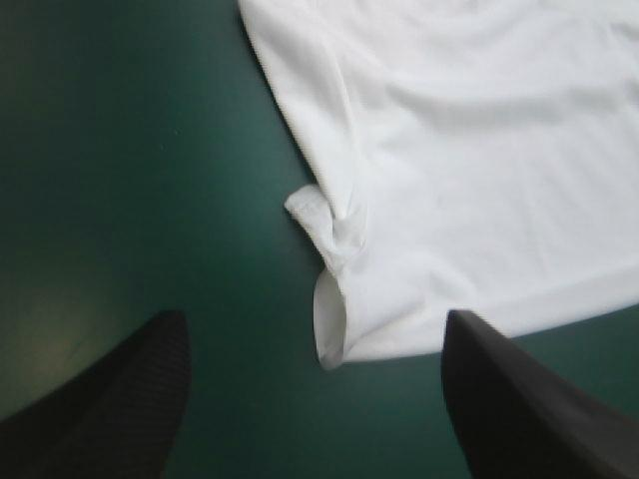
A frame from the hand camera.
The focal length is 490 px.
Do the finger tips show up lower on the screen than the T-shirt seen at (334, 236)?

Yes

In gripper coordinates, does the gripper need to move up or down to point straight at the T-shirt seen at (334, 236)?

Down

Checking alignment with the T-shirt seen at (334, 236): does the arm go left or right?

Right

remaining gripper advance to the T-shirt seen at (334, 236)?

Roughly 175 mm

